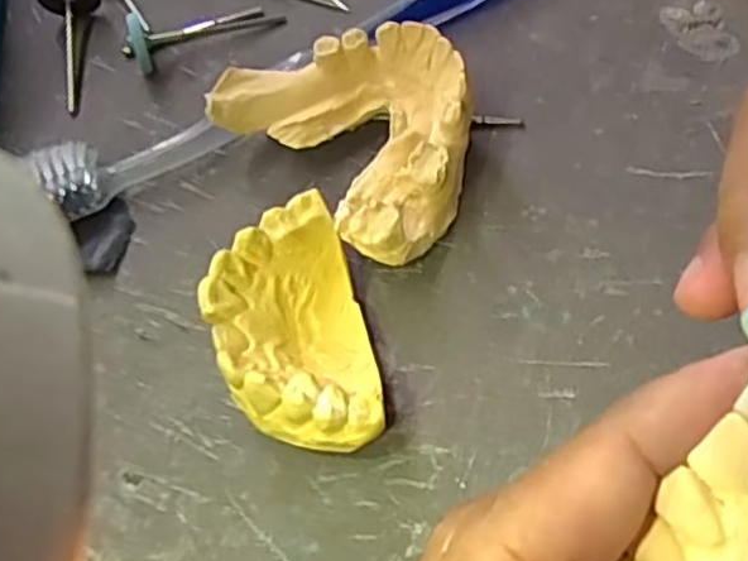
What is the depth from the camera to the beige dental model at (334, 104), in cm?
20.5
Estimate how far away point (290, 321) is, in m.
0.160
